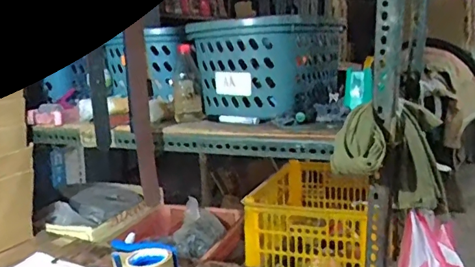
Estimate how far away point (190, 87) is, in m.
1.027
